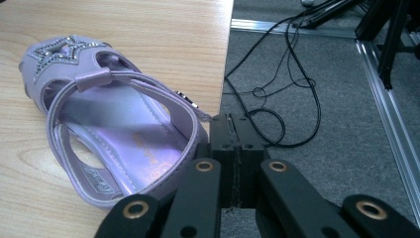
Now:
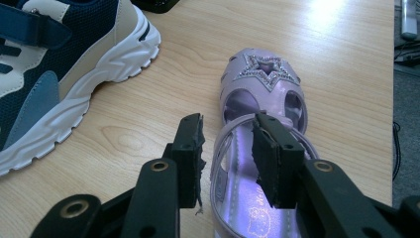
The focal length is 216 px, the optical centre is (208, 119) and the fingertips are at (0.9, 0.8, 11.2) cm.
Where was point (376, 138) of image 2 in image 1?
[209, 77]
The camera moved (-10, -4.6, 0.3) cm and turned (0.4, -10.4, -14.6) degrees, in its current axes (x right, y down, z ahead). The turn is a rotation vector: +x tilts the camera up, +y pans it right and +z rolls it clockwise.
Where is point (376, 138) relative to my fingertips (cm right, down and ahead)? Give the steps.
Match in image 1: (209, 77)
Lens distortion: small
Corrected for the turn = (209, 77) rotated by (-0.4, 10.4, 14.6) degrees = (259, 84)
Shift in x = 259 - 376 = -117 px
Pixels from centre = 259 - 208 = 51 px
Depth = (focal length * move right - pixels from centre * move ahead) / shift = (216 * (-10) - 51 * 0.3) / (-117) = (-2160 - 15.3) / (-117) = -2175.3 / (-117) = 18.6 cm
Right of the camera ~ 14.7 cm
Down from the camera ~ 1.7 cm
Offset = (right, down, depth) - fingertips = (14.7, 1.7, 18.6) - (0.9, 0.8, 11.2) = (13.8, 0.9, 7.4) cm
If I closed now, would that point be between the fingertips? no
